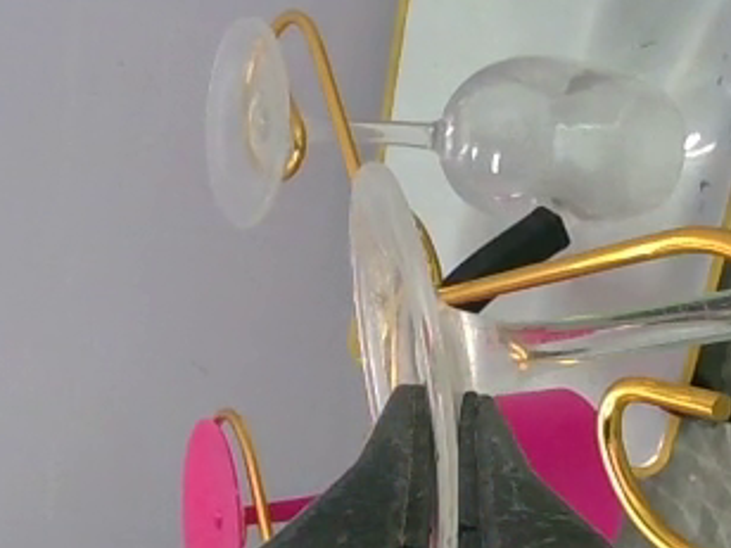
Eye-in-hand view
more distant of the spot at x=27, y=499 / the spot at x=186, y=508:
The spot at x=27, y=499
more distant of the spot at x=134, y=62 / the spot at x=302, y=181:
The spot at x=302, y=181
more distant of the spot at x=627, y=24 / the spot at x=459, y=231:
The spot at x=459, y=231
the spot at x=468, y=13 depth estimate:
20.1 inches
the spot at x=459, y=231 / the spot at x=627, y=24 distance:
5.8 inches
